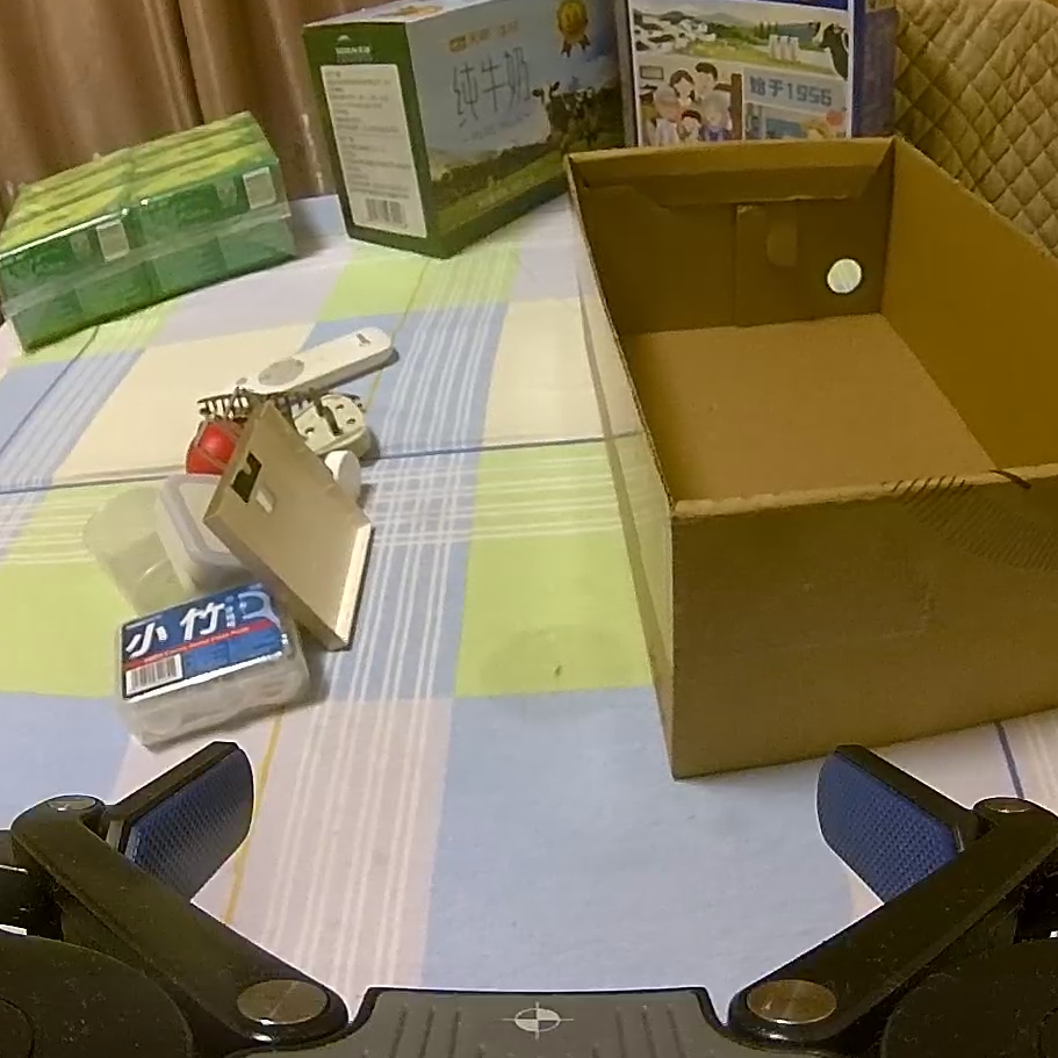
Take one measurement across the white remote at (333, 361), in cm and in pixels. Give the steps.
True size: about 9.8 cm
Edge pixels: (250, 390), (391, 342)
Size in the image = sqrt((391 - 250)^2 + (390 - 342)^2) = 149 px
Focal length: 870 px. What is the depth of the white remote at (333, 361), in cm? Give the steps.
Depth = focal length * true size / size in the image = 870 * 9.8 / 149 = 57.2 cm
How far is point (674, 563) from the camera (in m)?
0.24
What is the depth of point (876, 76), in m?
0.60
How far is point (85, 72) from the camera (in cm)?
138.0
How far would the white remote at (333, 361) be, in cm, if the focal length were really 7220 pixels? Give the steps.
Depth = focal length * true size / size in the image = 7220 * 9.8 / 149 = 474.9 cm
